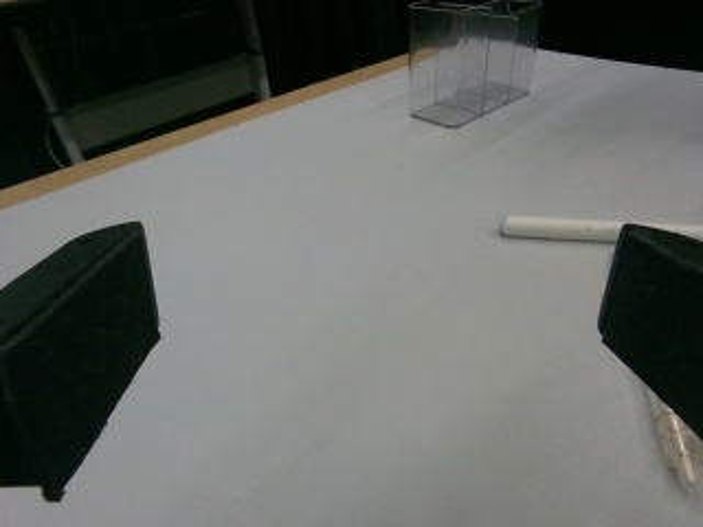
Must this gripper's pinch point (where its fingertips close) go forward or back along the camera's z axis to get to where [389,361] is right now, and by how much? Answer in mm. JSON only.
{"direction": "forward", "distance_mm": 123}

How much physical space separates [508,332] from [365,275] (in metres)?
0.09

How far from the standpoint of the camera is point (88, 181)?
43.3cm

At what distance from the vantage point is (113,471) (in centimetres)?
19.9

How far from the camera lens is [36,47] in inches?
55.60

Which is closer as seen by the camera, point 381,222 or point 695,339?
point 695,339

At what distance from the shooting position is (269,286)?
0.950 feet

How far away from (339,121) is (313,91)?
0.539 feet

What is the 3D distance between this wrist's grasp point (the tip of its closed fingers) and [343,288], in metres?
0.17

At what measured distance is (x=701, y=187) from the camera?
13.10 inches

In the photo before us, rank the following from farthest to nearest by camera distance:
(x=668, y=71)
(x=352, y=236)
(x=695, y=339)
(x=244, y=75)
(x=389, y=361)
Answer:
(x=244, y=75), (x=668, y=71), (x=352, y=236), (x=389, y=361), (x=695, y=339)

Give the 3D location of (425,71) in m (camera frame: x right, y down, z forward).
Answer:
(0.071, -0.187, 0.463)

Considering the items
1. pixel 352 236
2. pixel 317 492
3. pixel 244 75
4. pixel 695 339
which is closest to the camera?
pixel 695 339

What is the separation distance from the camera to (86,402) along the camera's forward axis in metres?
0.07

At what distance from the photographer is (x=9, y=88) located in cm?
145.8

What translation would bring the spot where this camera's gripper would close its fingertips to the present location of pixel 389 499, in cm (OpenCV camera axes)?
(0.7, 8.8, 6.9)

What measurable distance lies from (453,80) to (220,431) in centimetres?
37.8

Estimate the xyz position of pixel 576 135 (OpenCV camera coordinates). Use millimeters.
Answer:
(196, -112, 417)

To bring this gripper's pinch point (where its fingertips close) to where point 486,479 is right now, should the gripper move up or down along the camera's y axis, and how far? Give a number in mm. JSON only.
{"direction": "down", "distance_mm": 81}

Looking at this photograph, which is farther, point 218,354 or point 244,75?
point 244,75

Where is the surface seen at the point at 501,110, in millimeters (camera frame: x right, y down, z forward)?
(150, -152, 478)

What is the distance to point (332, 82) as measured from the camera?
2.142ft

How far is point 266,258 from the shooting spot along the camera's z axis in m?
0.31

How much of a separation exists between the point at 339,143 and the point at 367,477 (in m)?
0.33

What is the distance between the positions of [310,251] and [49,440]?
0.26m

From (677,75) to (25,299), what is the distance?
2.052ft

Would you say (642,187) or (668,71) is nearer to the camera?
(642,187)
